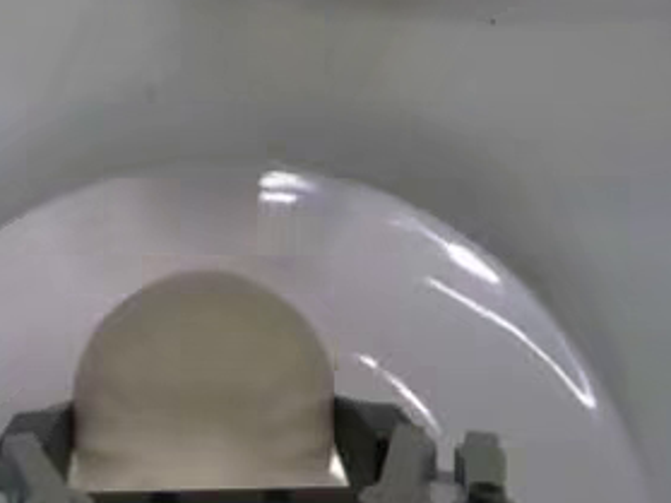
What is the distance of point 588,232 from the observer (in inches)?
14.38

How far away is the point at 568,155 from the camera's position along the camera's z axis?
1.208ft

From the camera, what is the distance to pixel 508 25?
1.214 feet

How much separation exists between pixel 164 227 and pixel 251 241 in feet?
0.112

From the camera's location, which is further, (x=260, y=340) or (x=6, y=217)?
(x=6, y=217)

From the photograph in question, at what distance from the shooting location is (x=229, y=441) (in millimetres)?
226

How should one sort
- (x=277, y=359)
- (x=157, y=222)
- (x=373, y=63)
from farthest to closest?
(x=373, y=63) > (x=157, y=222) > (x=277, y=359)

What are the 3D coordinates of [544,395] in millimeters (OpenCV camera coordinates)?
(79, 56, 328)

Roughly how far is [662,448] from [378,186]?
0.161 meters

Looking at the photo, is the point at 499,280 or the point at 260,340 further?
the point at 499,280

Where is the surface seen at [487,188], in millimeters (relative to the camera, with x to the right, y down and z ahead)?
(63, -27, 356)

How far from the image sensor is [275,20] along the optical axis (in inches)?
13.49

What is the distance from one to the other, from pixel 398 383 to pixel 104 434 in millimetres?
137

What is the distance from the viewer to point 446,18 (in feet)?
1.192

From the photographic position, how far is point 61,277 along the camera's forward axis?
0.288 meters

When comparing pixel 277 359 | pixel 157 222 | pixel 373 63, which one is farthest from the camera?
pixel 373 63

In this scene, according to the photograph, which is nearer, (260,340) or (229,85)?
(260,340)

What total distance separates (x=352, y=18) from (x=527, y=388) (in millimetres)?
170

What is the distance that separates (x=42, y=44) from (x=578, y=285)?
0.815 feet

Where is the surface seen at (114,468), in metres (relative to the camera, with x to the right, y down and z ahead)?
(-0.063, 0.062, 0.220)

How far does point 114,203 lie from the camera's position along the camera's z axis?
291 millimetres

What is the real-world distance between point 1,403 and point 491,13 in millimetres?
267

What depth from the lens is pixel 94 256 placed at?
29.2cm
